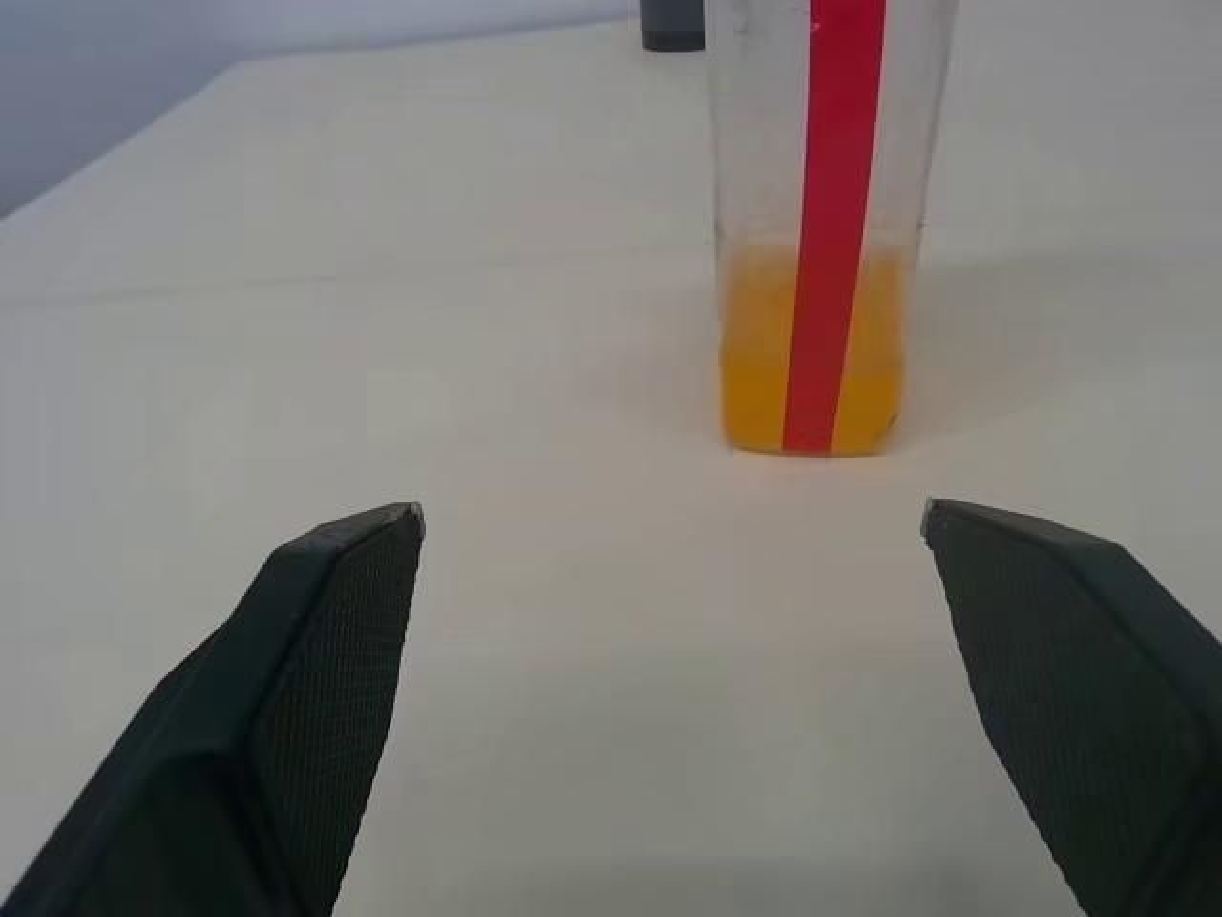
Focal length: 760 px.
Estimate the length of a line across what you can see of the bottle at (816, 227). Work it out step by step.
True size ≈ 4.3 cm
Edge pixels: (716, 227), (919, 227)
Size in the image = 919 - 716 = 203 px
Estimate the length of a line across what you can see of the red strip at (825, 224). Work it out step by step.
True size ≈ 1.3 cm
Edge pixels: (803, 223), (864, 227)
Size in the image = √((864 - 803)² + (227 - 223)²) = 61 px
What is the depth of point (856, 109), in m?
0.14
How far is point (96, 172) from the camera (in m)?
0.46
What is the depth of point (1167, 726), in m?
0.06
